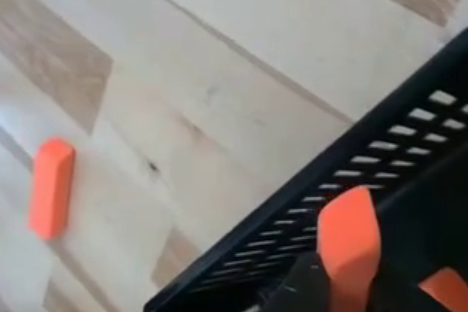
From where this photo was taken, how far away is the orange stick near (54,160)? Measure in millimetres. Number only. 275
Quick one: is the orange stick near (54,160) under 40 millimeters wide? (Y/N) Y
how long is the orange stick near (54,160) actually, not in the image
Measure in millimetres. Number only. 60
